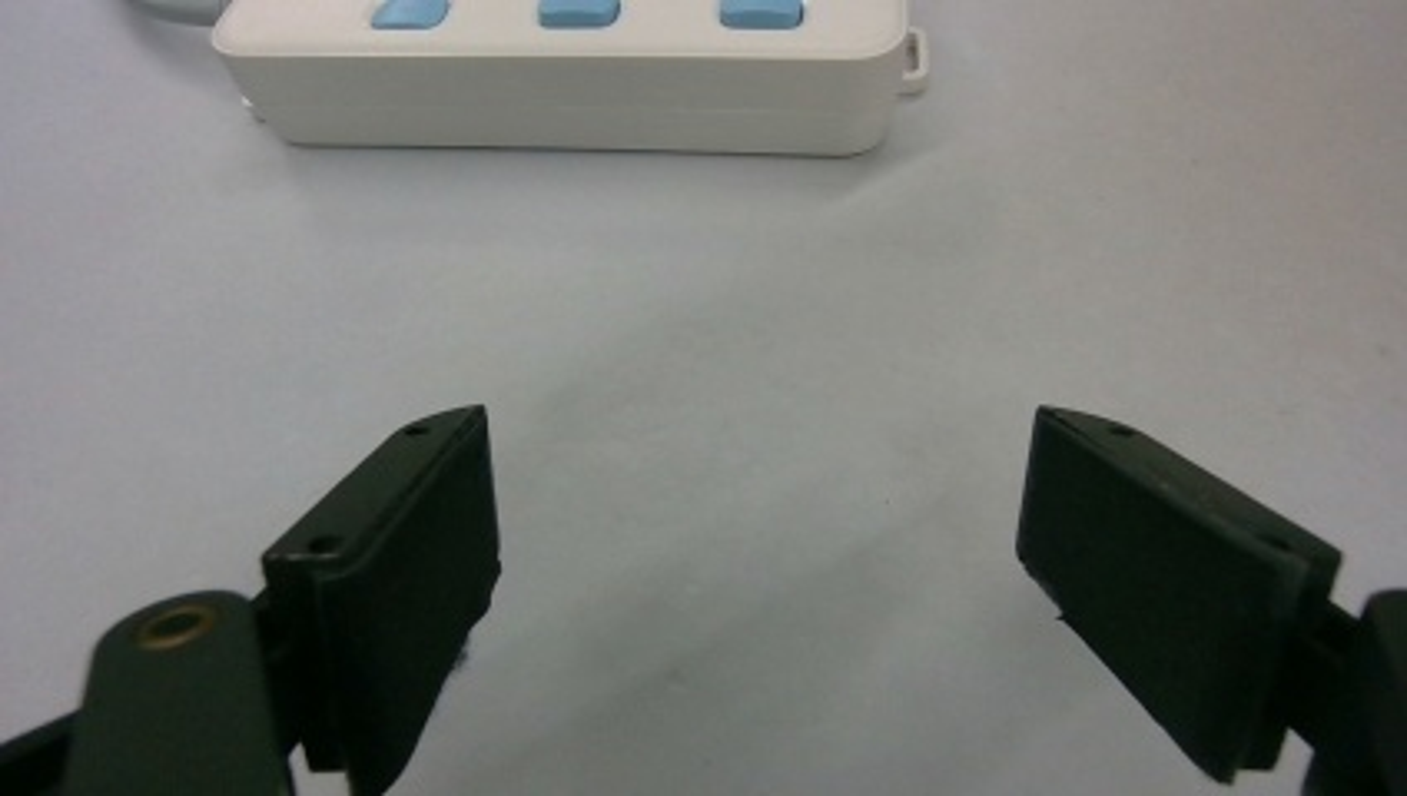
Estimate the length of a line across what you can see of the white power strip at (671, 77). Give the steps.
Actual size ~ 17.2 cm
Edge pixels: (237, 77), (924, 77)
Size in the image = 924 - 237 = 687 px
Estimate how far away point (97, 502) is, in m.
0.146
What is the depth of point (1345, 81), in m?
0.183
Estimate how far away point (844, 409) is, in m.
0.146
